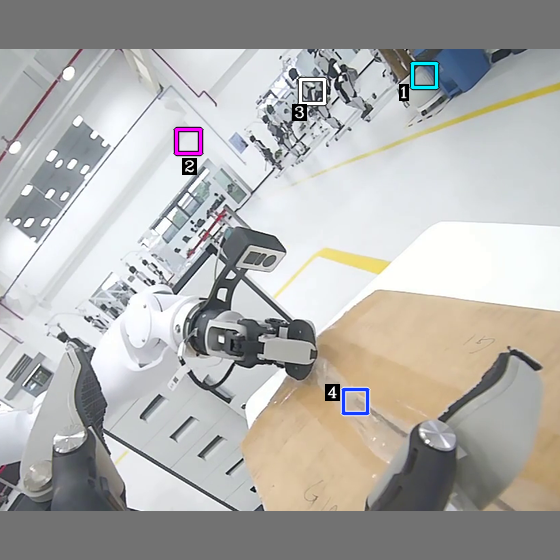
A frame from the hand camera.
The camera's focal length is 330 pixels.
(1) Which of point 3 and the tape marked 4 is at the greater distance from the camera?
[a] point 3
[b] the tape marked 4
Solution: a
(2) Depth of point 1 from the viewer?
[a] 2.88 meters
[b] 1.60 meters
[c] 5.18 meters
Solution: a
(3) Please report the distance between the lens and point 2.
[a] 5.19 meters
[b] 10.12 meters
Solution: a
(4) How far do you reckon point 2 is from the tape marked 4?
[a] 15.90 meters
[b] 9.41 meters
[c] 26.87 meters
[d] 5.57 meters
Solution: d
